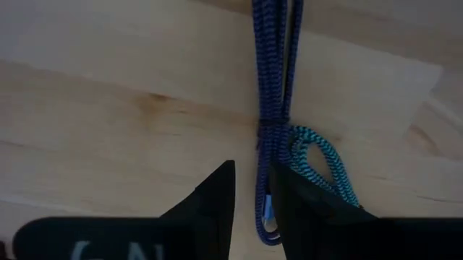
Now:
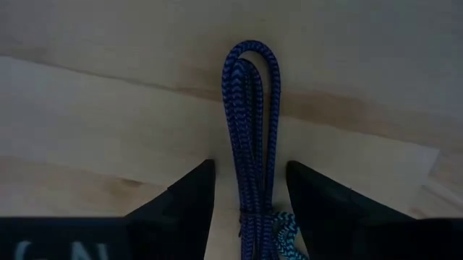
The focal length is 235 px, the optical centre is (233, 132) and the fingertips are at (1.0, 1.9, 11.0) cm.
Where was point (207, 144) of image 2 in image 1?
[231, 58]
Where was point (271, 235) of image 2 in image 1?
[286, 148]
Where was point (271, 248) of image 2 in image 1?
[286, 158]
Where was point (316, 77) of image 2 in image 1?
out of view
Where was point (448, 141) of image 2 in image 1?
[452, 59]
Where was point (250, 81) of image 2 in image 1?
out of view
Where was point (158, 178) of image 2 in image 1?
[186, 93]
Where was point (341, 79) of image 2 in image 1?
out of view
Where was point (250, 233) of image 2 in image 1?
[268, 146]
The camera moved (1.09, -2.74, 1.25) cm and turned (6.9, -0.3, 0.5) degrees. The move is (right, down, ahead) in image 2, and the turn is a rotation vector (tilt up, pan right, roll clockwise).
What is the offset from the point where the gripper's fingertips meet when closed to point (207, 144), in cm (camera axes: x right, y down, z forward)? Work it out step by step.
Match in image 1: (231, 58)
Lens distortion: small
With the camera's turn undone = (231, 58) rotated by (-6.9, 0.3, -0.5) degrees = (232, 88)
Disparity in y = 88 − 144 = -56 px
Pixels from centre = 88 − 132 = -44 px
Depth = (focal length × move down − pixels from centre × move ahead) ÷ disparity = (235 × (-2.74) − (-44) × 1.25) ÷ (-56) = (-643.9 − (-55)) ÷ (-56) = -588.9 ÷ (-56) = 10.5 cm
Right of the camera = (x − centre x) × depth ÷ focal length = (207 − 233) × 10.5 ÷ 235 = -1.2 cm
Down from the camera = (y − centre y) × depth ÷ focal length = (144 − 132) × 10.5 ÷ 235 = 0.5 cm
Offset = (right, down, depth) − fingertips = (-1.2, 0.5, 10.5) − (1.0, 1.9, 11.0) = (-2.2, -1.4, -0.5) cm
Between the fingers? maybe
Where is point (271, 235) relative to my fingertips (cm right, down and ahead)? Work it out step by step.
Match in image 1: (286, 148)
Lens distortion: small
With the camera's turn undone = (286, 148) rotated by (-6.9, 0.3, -0.5) degrees = (288, 176)
Disparity in y = 176 − 235 = -59 px
Pixels from centre = 176 − 132 = 44 px
Depth = (focal length × move down − pixels from centre × move ahead) ÷ disparity = (235 × (-2.74) − 44 × 1.25) ÷ (-59) = (-643.9 − 55) ÷ (-59) = -698.9 ÷ (-59) = 11.8 cm
Right of the camera = (x − centre x) × depth ÷ focal length = (271 − 233) × 11.8 ÷ 235 = 1.9 cm
Down from the camera = (y − centre y) × depth ÷ focal length = (235 − 132) × 11.8 ÷ 235 = 5.2 cm
Offset = (right, down, depth) − fingertips = (1.9, 5.2, 11.8) − (1.0, 1.9, 11.0) = (0.9, 3.3, 0.8) cm
Between the fingers? no
